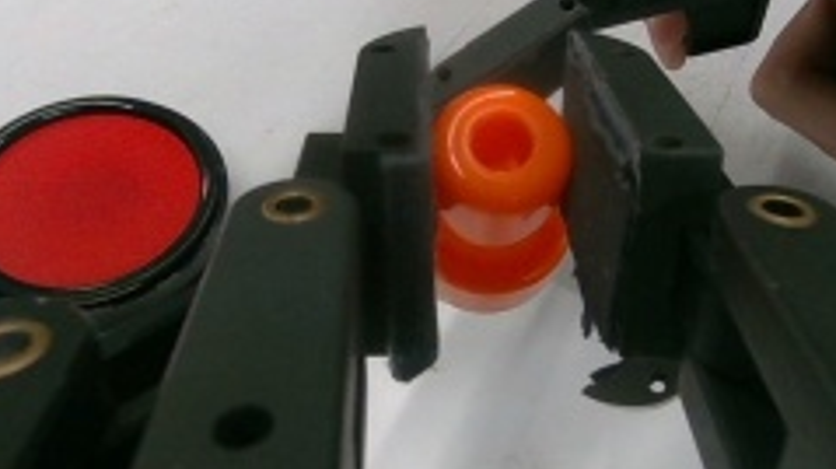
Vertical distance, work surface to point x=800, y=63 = 2.5 in.
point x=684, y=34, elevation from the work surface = 2.8 in.
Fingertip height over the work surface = 3.9 in.
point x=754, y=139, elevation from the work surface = 0.0 in.
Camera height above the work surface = 7.0 in.
